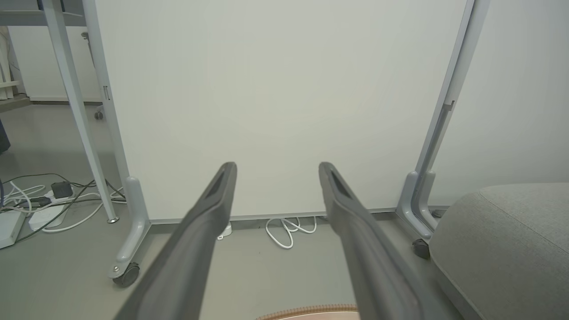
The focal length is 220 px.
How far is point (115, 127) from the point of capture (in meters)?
0.586

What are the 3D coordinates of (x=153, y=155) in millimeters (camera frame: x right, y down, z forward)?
(-385, 8, 632)

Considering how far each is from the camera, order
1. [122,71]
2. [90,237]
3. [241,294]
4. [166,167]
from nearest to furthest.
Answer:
[122,71]
[241,294]
[166,167]
[90,237]

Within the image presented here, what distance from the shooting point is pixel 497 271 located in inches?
16.15

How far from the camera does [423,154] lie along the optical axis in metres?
0.766

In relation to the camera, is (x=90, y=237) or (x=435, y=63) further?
(x=90, y=237)

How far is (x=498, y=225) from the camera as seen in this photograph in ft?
1.412

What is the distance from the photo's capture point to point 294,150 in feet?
2.260

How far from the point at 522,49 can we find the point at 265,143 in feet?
2.873

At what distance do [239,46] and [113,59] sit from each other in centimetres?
31.6

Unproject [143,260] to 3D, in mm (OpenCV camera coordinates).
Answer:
(-441, 338, 661)

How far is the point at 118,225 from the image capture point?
0.792 m

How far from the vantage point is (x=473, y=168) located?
2.701ft

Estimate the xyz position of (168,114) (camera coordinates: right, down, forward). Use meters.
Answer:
(-0.319, -0.104, 0.592)

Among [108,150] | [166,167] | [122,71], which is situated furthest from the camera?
[108,150]

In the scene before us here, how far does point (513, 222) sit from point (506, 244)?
4.7 centimetres

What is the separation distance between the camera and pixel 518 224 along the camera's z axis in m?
0.405

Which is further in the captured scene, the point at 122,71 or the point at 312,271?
the point at 312,271

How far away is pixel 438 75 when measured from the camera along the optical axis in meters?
0.654

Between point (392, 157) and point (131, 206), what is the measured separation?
87.4cm

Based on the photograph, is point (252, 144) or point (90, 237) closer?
point (252, 144)

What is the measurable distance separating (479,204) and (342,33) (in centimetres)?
53.7

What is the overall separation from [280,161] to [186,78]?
13.96 inches
